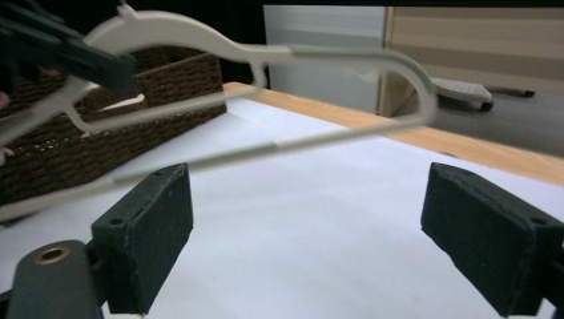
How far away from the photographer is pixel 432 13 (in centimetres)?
121.7

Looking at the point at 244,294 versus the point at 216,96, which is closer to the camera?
the point at 244,294

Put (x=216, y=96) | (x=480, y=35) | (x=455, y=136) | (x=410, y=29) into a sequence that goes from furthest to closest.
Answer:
(x=410, y=29)
(x=480, y=35)
(x=216, y=96)
(x=455, y=136)

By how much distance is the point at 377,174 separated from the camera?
37.2 cm

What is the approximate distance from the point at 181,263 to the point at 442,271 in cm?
24.6

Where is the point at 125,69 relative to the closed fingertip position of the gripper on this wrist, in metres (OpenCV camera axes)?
(-0.118, -0.069, 0.089)

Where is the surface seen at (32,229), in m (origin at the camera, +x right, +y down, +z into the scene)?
(-0.305, 0.086, 0.352)

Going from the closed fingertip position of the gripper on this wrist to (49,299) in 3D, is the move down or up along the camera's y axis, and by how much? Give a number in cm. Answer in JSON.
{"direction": "down", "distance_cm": 1.7}

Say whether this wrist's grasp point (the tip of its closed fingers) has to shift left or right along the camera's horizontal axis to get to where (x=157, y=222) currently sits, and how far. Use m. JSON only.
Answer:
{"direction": "left", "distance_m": 0.041}

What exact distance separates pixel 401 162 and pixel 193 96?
1.149 feet

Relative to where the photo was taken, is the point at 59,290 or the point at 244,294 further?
the point at 244,294

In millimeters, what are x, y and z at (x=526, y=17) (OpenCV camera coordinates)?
(882, -510, 1037)

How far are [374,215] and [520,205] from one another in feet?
0.838

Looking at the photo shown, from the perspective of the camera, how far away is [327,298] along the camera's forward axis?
0.812 ft

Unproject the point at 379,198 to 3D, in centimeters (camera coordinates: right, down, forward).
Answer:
(11.5, 4.6, 33.7)

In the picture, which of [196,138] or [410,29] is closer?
[196,138]

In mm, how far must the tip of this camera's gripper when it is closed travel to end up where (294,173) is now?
279

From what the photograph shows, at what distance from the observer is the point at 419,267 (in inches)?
10.30

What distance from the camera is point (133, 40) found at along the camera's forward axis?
203mm

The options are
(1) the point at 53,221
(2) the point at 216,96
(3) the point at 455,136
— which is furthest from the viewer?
(2) the point at 216,96

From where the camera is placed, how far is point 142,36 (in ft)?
0.669

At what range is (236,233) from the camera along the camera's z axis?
316 mm

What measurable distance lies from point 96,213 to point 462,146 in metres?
0.520

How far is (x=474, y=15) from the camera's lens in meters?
1.128

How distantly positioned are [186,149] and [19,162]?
0.673 feet

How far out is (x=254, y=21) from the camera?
1.650 m

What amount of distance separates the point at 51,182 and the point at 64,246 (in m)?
0.407
